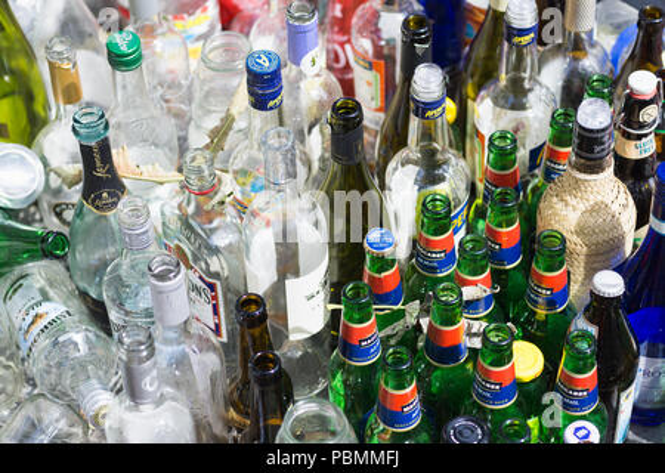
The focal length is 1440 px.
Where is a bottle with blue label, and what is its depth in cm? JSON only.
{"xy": [445, 358], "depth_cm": 125.8}
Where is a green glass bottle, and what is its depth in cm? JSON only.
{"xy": [348, 201], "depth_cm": 141.1}
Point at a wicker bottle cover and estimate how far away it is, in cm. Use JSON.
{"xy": [590, 203], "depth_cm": 135.9}
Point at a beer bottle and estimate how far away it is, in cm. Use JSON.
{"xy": [612, 351], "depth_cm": 130.9}
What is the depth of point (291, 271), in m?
1.35
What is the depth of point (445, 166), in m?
1.41
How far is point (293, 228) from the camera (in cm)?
133.5
